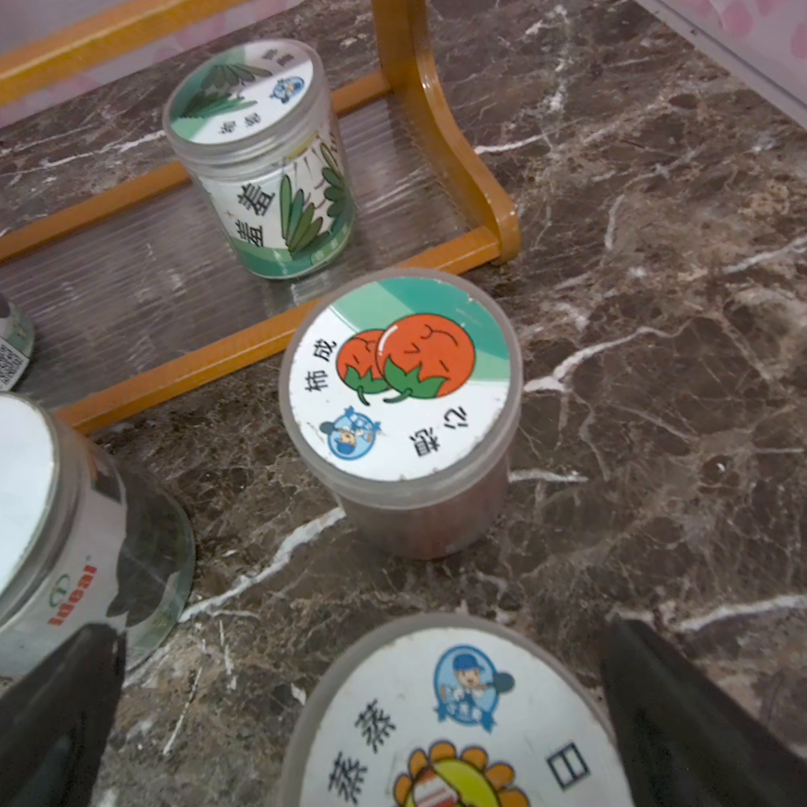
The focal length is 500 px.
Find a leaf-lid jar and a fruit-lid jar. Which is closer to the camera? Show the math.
Leaf-lid jar: pixel (256, 150), depth ≈ 23.6 cm
Fruit-lid jar: pixel (398, 374), depth ≈ 17.4 cm
Comparison: 17.4 < 23.6
Closer to the camera: fruit-lid jar
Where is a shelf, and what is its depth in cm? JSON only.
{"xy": [417, 94], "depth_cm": 31.6}
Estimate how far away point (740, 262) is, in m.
0.265
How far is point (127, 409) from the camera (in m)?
0.277
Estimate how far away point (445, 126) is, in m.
0.299
